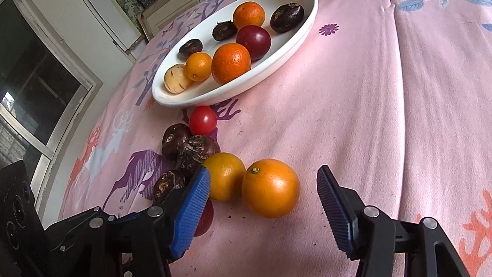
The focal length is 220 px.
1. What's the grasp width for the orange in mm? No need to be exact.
35
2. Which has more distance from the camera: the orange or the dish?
dish
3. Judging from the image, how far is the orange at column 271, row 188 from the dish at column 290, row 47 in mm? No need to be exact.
124
